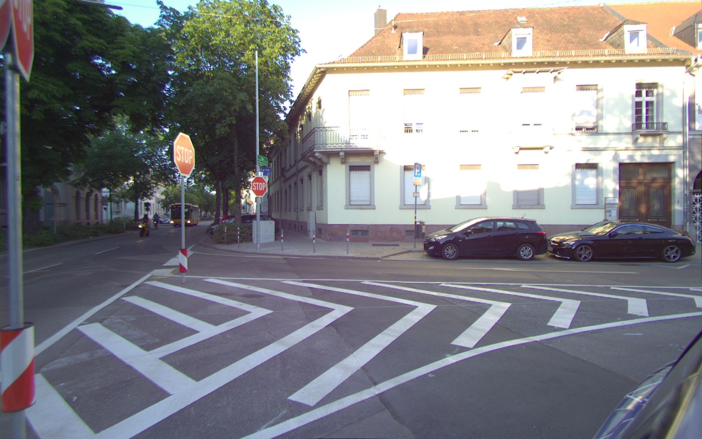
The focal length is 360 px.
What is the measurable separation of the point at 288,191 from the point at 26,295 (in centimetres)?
2451

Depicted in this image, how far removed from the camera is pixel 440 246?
13.1 m

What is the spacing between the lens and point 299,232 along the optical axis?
24.7 metres

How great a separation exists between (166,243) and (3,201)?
53.8 feet

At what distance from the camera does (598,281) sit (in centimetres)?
821

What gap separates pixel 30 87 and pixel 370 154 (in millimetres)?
15966

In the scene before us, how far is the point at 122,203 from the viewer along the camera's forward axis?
6032cm

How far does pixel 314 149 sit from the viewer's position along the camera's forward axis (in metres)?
17.2

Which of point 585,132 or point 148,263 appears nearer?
point 148,263

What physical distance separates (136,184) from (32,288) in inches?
1618

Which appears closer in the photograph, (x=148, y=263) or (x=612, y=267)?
(x=612, y=267)

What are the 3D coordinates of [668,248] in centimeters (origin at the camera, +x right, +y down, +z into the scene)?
(1093, 110, 1231)

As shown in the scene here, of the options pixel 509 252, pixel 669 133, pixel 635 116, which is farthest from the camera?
pixel 635 116

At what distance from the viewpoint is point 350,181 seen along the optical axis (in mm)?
18024

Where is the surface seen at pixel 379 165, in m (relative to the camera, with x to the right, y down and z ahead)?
(1.61, -2.32, 17.75)

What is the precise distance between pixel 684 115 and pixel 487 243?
489 inches

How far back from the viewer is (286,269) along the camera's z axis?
392 inches

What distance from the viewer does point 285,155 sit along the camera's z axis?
33.0 metres

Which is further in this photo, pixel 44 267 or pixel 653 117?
pixel 653 117

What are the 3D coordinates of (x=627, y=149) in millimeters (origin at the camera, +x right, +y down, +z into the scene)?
(13078, -2929, 16884)

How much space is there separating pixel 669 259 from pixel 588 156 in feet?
20.0

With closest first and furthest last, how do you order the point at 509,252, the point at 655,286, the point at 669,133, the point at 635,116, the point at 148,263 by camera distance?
the point at 655,286 → the point at 148,263 → the point at 509,252 → the point at 669,133 → the point at 635,116

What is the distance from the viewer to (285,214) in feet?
109
